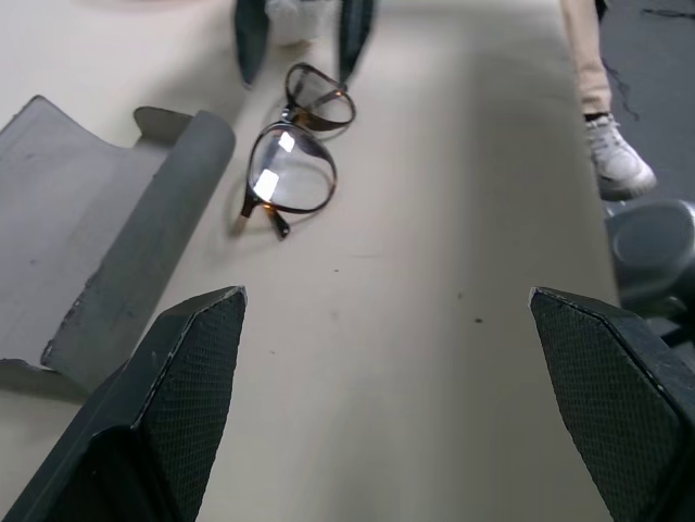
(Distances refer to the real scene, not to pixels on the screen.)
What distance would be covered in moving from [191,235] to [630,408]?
202mm

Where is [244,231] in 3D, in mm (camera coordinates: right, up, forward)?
(-52, 17, 219)

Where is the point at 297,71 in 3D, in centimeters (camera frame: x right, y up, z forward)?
(-3.5, 13.3, 29.6)

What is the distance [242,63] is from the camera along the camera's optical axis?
0.237 metres

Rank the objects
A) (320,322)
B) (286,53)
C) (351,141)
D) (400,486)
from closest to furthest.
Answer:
(400,486), (320,322), (351,141), (286,53)

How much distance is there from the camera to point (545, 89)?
26.8 centimetres

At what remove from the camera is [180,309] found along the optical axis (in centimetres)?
7.9

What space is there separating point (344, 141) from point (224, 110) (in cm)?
8.9

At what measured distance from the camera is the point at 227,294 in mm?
93

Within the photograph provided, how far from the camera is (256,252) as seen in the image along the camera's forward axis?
210 mm

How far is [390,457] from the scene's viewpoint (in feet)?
0.483

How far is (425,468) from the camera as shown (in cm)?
14.3

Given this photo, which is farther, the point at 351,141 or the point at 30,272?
the point at 351,141

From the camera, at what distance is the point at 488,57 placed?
0.293 metres

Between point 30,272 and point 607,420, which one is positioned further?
point 30,272

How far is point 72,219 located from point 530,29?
327mm

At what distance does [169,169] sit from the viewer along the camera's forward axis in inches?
7.99

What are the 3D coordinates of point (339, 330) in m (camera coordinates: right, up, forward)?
(-0.004, -0.028, 0.180)

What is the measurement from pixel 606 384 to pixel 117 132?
11.80 inches

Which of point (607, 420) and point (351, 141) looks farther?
point (351, 141)

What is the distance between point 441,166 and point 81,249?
0.625ft

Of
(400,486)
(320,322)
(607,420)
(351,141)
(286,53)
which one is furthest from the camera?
(286,53)
